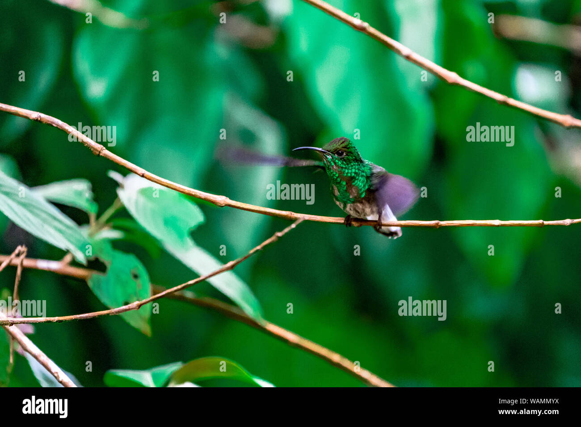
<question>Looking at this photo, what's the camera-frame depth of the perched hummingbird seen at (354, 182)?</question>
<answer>I'd say 287 millimeters.</answer>
